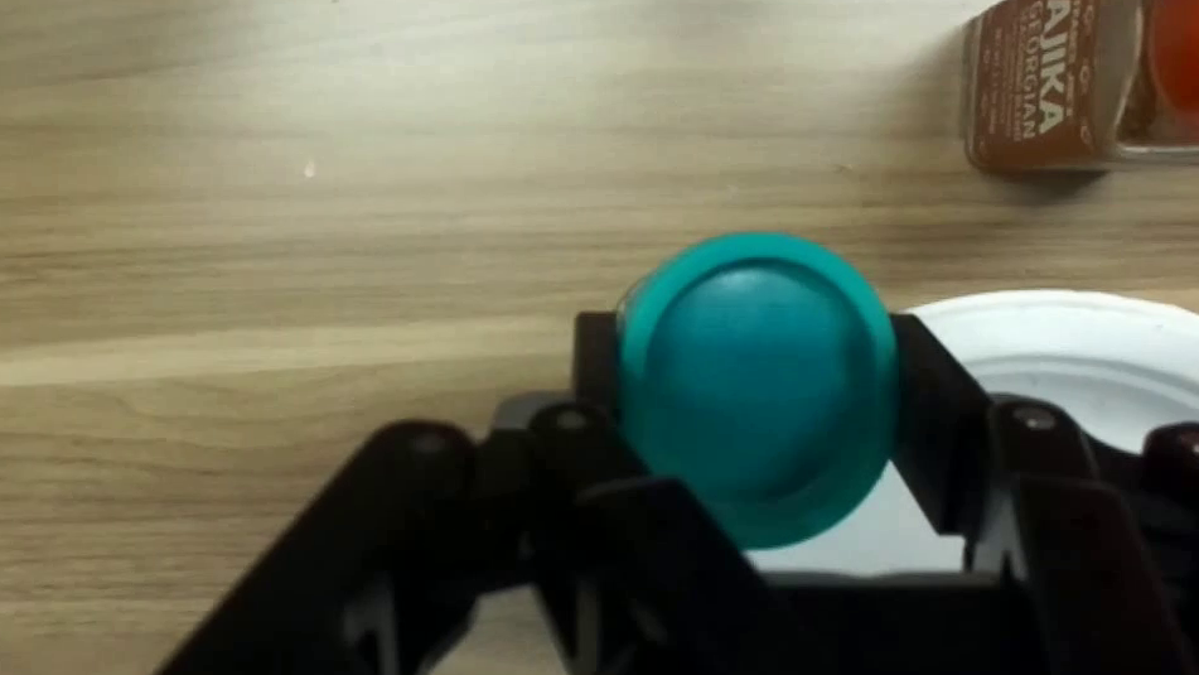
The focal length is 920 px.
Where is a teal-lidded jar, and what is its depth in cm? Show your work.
Location: (758, 399)
Opposite edges: (758, 234), (758, 548)
Apparent size = 548 − 234 = 314 px
Real size ≈ 5.1 cm
Depth = focal length × real size / apparent size = 920 × 5.1 / 314 = 14.9 cm
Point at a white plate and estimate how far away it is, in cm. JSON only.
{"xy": [1139, 365], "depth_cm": 21.3}
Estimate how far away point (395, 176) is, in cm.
26.0
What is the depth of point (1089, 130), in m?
0.180
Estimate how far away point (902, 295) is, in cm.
25.3
